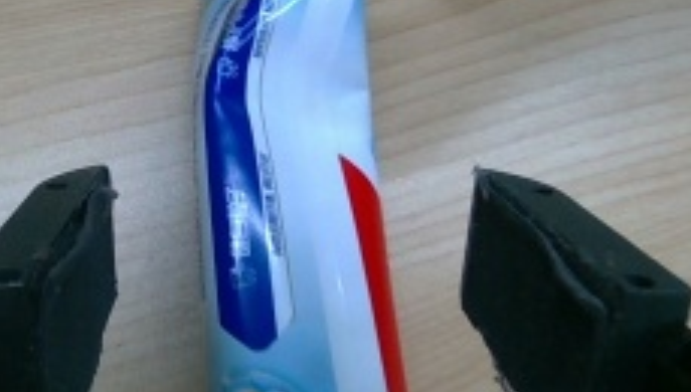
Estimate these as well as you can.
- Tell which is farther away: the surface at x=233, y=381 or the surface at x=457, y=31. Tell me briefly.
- It's the surface at x=457, y=31.
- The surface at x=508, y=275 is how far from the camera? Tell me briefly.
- About 9.3cm.
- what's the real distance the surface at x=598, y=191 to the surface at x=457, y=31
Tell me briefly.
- 6.0cm
